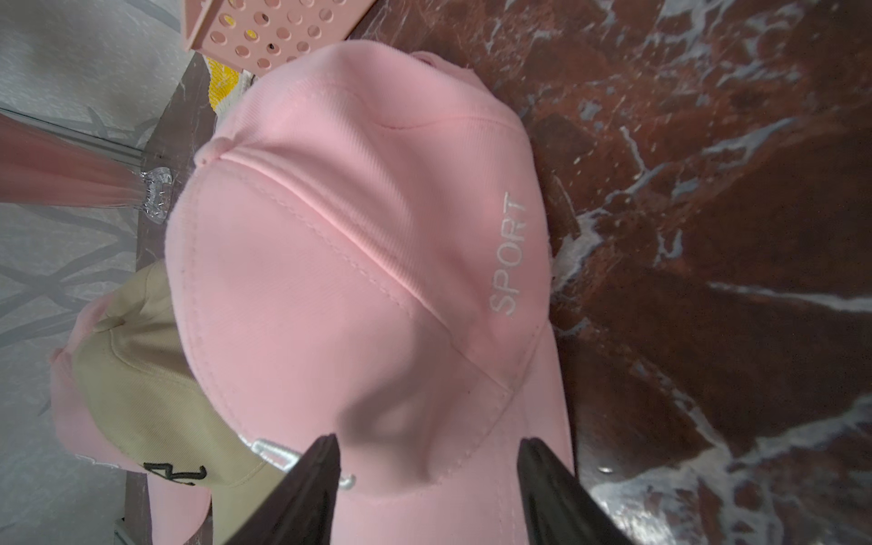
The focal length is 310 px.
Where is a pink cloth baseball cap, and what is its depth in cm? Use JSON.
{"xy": [359, 271], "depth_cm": 9.6}
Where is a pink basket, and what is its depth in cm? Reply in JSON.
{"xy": [252, 35], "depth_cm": 22.1}
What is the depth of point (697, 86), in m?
0.109
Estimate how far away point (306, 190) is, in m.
0.096
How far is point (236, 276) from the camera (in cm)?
10.1
